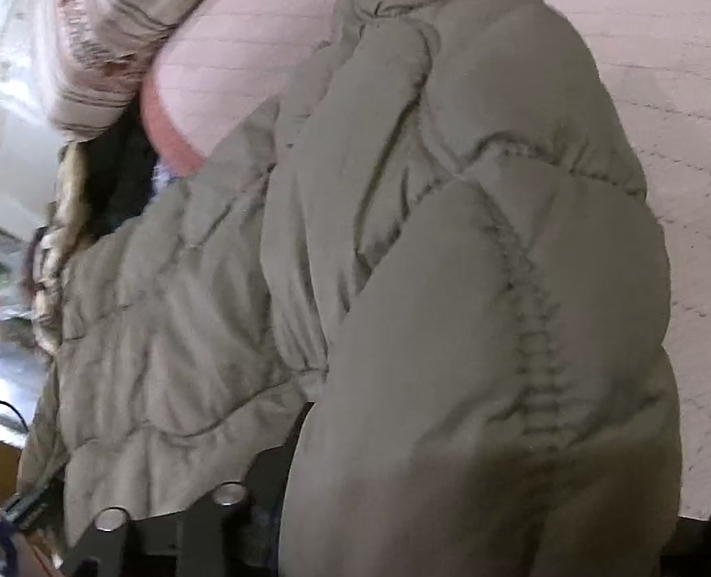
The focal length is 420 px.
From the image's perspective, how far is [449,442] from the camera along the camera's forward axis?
0.062 metres

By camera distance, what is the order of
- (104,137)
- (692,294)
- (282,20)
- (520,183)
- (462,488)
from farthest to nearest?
(104,137) > (282,20) > (692,294) > (520,183) > (462,488)

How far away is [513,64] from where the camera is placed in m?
0.092

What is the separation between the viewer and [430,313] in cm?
7.7

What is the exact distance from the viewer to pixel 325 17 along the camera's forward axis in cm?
37.4

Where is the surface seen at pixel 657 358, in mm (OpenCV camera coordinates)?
(58, 13, 66)

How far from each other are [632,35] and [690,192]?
14.7 cm

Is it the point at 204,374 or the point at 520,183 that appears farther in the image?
the point at 204,374

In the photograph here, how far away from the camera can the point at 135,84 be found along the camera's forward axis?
55.9 centimetres

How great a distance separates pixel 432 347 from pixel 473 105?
0.198 ft

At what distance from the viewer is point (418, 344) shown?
0.247ft

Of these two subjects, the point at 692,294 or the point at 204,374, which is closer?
the point at 692,294

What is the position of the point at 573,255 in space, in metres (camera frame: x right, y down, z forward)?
(0.041, -0.007, 0.072)

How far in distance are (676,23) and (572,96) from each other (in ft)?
0.745

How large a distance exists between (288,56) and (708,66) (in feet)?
1.299

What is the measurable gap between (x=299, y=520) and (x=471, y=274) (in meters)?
0.057

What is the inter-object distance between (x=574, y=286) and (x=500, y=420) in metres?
0.028

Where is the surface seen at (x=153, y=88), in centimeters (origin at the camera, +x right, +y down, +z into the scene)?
(-29.8, -28.3, 51.0)

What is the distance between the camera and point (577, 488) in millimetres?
56

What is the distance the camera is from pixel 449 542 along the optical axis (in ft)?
0.180

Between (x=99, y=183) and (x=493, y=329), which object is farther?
(x=99, y=183)

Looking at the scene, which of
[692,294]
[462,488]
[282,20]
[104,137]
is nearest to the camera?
[462,488]

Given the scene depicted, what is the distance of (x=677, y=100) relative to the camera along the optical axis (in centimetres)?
16.4
